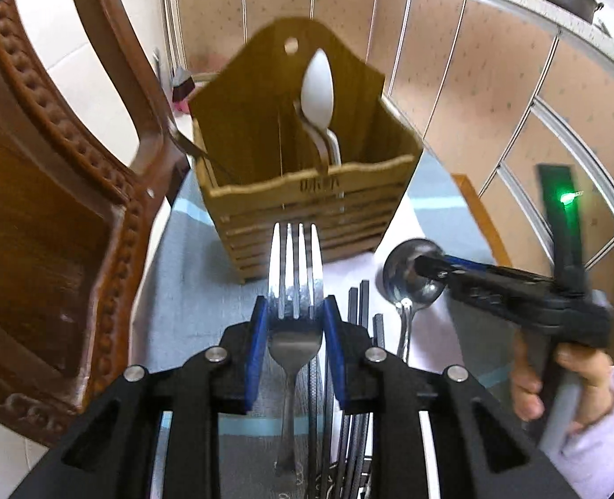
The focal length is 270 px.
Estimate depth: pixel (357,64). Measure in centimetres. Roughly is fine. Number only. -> 15
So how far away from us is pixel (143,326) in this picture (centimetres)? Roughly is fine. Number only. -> 21
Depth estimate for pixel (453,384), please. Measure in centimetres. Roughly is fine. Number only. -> 6
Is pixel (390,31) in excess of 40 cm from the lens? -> Yes
